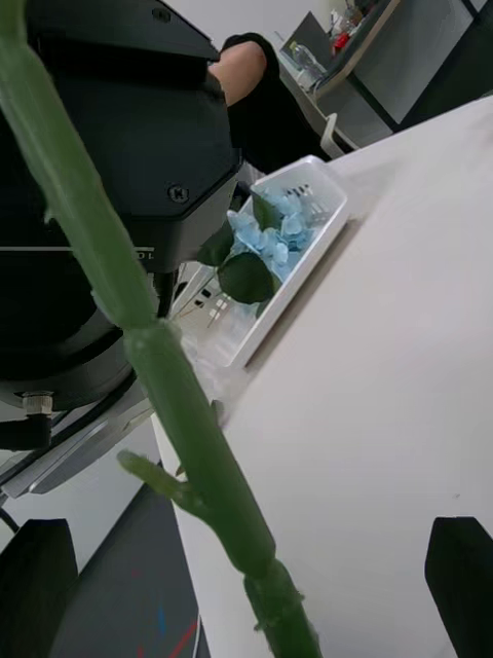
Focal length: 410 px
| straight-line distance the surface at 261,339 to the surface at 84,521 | 2438 mm |
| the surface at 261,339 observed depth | 622 mm |
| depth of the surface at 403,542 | 284 mm |
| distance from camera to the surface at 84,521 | 2501 mm |
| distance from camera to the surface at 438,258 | 432 mm |
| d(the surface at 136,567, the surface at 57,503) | 672 mm |
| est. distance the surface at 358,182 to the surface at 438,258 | 355 mm |
